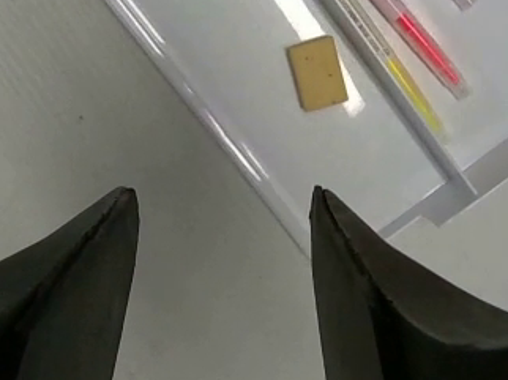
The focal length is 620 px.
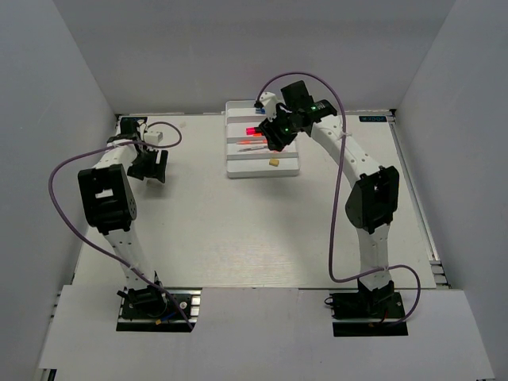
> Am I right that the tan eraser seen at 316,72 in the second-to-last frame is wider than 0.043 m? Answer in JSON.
{"value": false}
